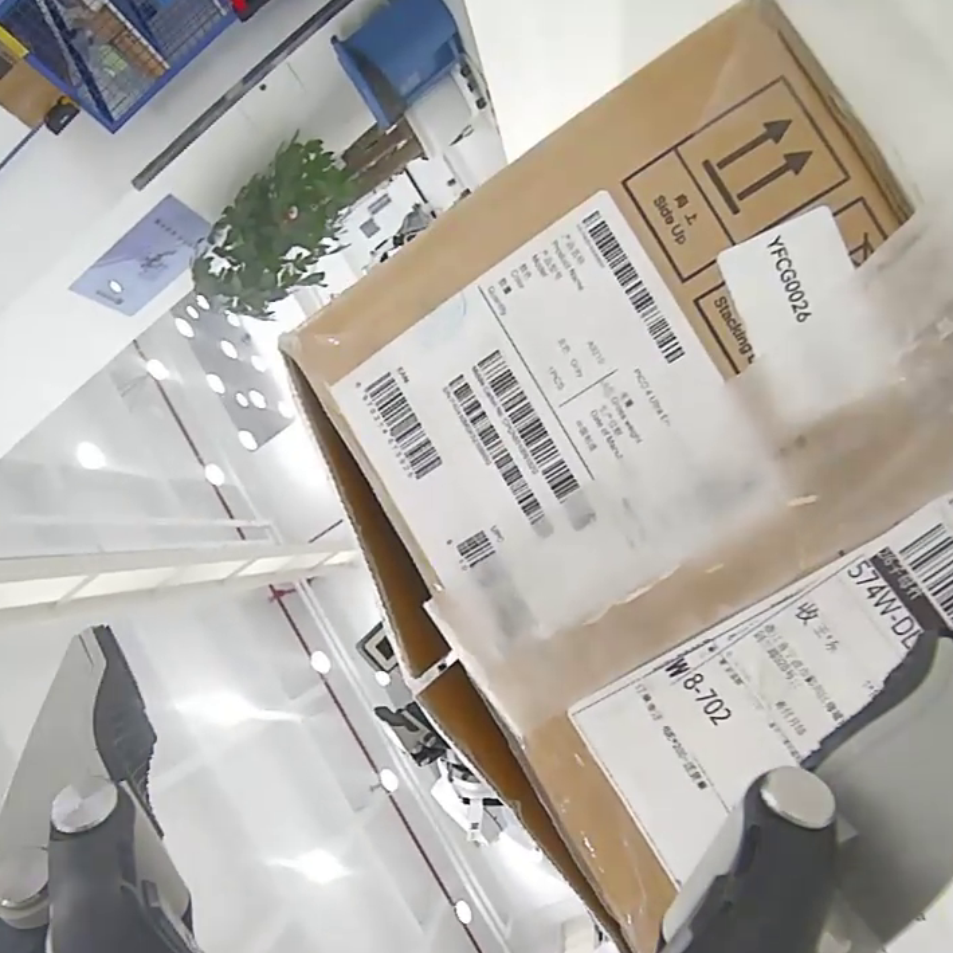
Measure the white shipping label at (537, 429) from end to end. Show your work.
Physical size ≈ 9.8 cm
Edges: (402, 512), (694, 334)
Apparent size = √((694 − 402)² + (512 − 334)²) = 342 px
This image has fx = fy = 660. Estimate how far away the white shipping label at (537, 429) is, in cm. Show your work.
Distance from the camera = focal length × physical size ÷ apparent size = 660 × 9.8 ÷ 342 = 18.9 cm
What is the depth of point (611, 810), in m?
0.198
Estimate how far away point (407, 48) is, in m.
2.689
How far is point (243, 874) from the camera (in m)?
4.149
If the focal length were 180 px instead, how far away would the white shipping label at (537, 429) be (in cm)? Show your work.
Distance from the camera = focal length × physical size ÷ apparent size = 180 × 9.8 ÷ 342 = 5.2 cm
